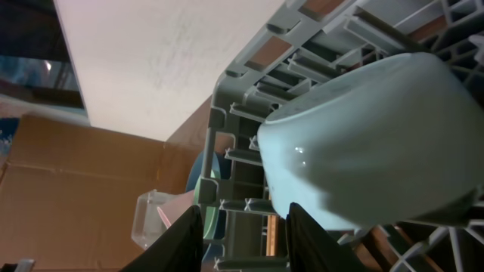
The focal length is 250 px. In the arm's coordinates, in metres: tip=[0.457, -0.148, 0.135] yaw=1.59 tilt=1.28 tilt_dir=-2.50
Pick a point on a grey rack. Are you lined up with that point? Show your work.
Grey rack: at (327, 44)
Going straight down, the gripper lands at: (427, 237)
Gap right in the picture ≈ -0.027 m
Gap up in the picture ≈ 0.178 m
Picture right, in the arm's axes = (cos(yaw), sin(yaw)) = (cos(1.59), sin(1.59)) = (-0.019, 1.000)
Picture up, in the arm's axes = (-sin(yaw), cos(yaw)) = (-1.000, -0.019)
Move = gap right × picture right + gap up × picture up = -0.027 × (-0.019, 1.000) + 0.178 × (-1.000, -0.019) = (-0.177, -0.030) m
Goal = tip + move = (0.457, -0.148) + (-0.177, -0.030) = (0.280, -0.178) m
Distance to move = √((-0.177)² + (-0.030)²) = 0.180 m
Lined up (within 0.02 m)? 0.180 ≥ 0.02, so no
